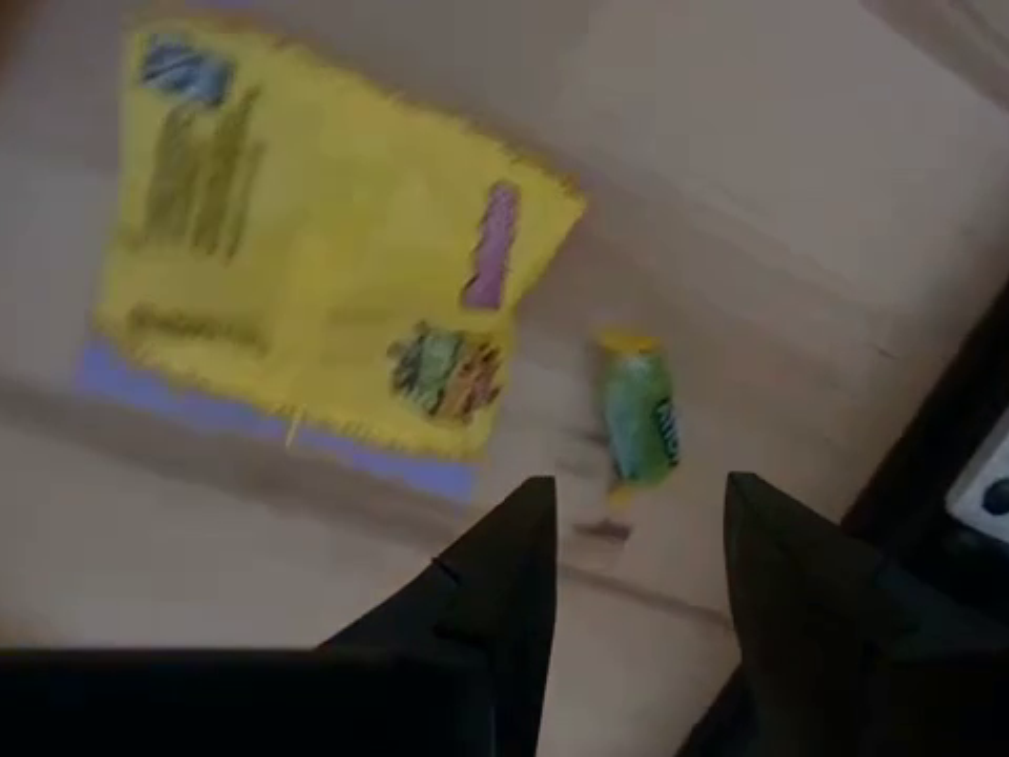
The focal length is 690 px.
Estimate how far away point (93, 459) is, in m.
0.141
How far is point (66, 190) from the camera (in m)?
0.120
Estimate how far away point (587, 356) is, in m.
0.150
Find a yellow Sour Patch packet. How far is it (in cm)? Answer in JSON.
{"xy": [341, 230], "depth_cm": 12.3}
